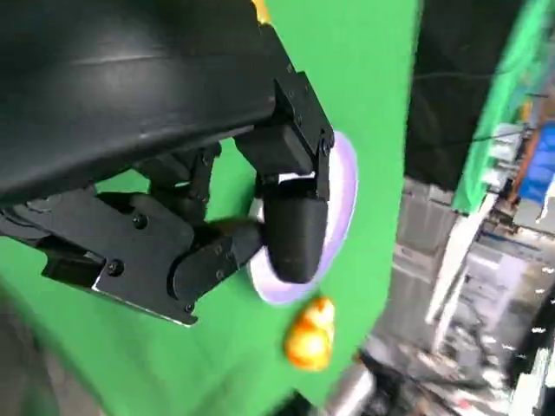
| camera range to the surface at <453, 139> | 994 millimetres |
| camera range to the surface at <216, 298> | 323 millimetres |
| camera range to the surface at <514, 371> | 3936 millimetres |
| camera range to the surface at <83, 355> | 228 millimetres |
